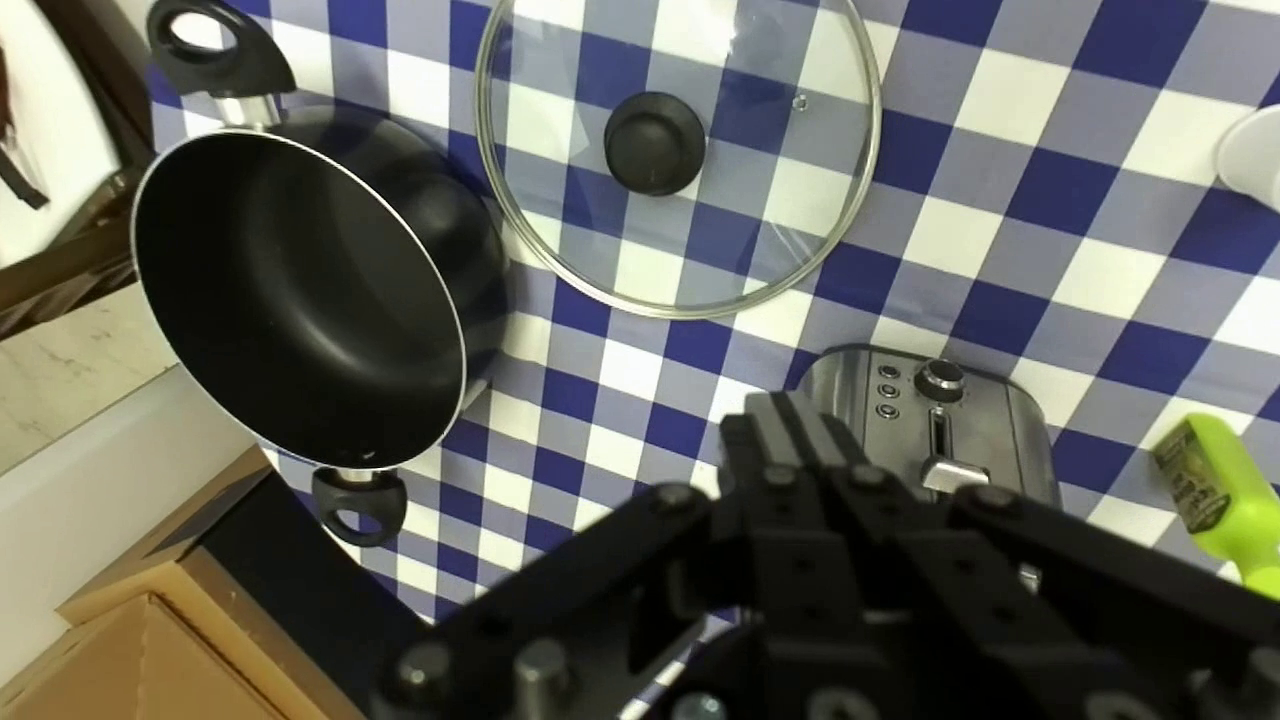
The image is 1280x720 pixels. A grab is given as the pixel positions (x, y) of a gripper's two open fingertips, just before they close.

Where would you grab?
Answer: [[615, 84], [704, 193]]

